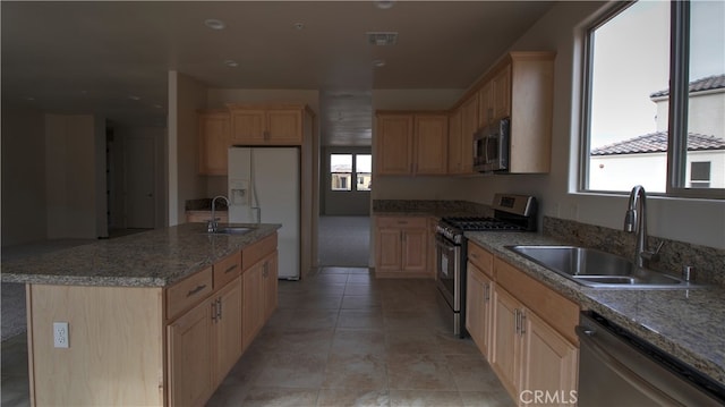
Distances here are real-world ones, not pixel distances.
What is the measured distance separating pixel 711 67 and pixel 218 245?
2.68 metres

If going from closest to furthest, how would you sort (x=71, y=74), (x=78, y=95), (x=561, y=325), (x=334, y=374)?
1. (x=561, y=325)
2. (x=334, y=374)
3. (x=71, y=74)
4. (x=78, y=95)

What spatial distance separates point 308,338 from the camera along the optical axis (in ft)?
10.3

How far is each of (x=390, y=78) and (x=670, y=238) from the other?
12.5 feet

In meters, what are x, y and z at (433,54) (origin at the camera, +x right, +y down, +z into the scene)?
(0.75, -1.57, 3.99)

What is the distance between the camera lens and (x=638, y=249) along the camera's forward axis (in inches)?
68.6

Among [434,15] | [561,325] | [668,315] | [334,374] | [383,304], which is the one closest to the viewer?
[668,315]

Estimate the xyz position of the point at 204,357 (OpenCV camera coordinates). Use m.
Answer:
(-0.82, 0.80, 1.96)

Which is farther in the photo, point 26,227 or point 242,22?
point 26,227

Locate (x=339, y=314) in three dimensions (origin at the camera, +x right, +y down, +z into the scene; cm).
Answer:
(-23, 109, 371)

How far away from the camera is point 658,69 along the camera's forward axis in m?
1.97

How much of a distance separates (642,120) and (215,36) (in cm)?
347

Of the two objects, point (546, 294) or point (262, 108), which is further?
point (262, 108)

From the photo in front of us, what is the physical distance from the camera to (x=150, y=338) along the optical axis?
159cm

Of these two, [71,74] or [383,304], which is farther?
[71,74]

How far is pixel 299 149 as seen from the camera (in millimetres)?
5043

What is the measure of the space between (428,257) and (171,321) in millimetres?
3828

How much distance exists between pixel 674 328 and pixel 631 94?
66.3 inches

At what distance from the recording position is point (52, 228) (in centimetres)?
776

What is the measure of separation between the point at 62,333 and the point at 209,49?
3174 millimetres

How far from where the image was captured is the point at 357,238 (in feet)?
28.8

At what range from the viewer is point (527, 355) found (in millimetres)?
1883

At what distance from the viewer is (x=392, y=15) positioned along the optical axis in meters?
3.05
